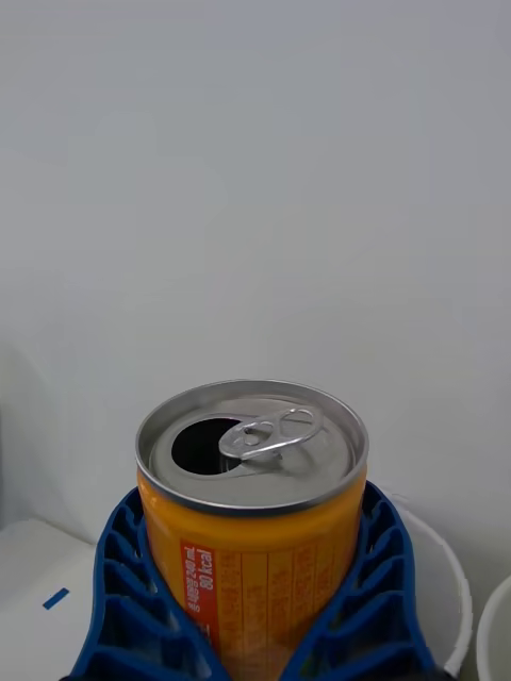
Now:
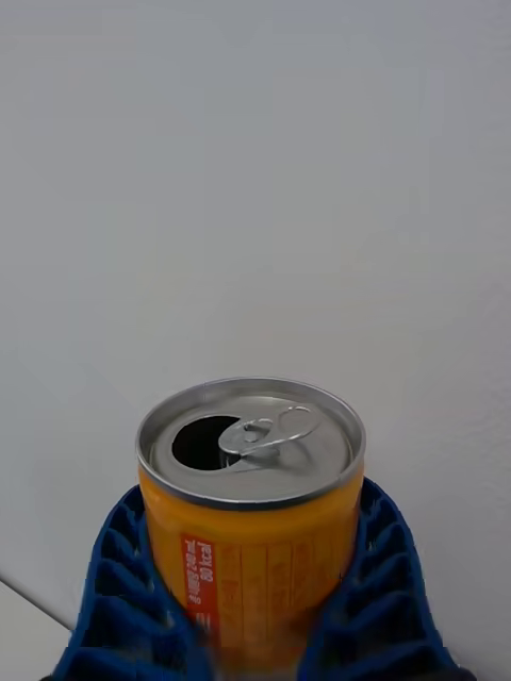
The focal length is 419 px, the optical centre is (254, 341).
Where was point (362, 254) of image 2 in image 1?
[327, 279]
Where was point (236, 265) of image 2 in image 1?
[267, 289]
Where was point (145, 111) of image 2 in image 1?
[219, 216]
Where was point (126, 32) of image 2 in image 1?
[209, 180]
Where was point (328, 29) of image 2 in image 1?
[304, 181]
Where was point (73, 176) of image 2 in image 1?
[179, 248]
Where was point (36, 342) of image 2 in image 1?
[148, 345]
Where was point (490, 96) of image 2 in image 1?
[371, 209]
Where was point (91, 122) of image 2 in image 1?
[190, 221]
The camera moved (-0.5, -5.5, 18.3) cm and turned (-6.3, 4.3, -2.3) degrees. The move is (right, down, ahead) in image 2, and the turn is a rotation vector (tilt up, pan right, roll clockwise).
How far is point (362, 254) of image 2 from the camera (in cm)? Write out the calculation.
Same point in image 1: (327, 279)
Lens distortion: small
With the camera's turn undone = (327, 279) rotated by (6.3, -4.3, 2.3) degrees = (300, 234)
Parallax in x = 300 − 362 = -62 px
Pixels from centre = 300 − 254 = 46 px
Depth = (focal length × move right − pixels from centre × move ahead) ÷ parallax = (419 × (-0.5) − 46 × 18.3) ÷ (-62) = (-209.5 − 841.8) ÷ (-62) = -1051.3 ÷ (-62) = 17.0 cm
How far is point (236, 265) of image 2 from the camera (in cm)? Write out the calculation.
Same point in image 1: (267, 289)
Lens distortion: small
With the camera's turn undone = (267, 289) rotated by (6.3, -4.3, 2.3) degrees = (239, 241)
Parallax in y = 241 − 265 = -24 px
Pixels from centre = 241 − 341 = -100 px
Depth = (focal length × move down − pixels from centre × move ahead) ÷ parallax = (419 × (-5.5) − (-100) × 18.3) ÷ (-24) = (-2304.5 − (-1830)) ÷ (-24) = -474.5 ÷ (-24) = 19.8 cm
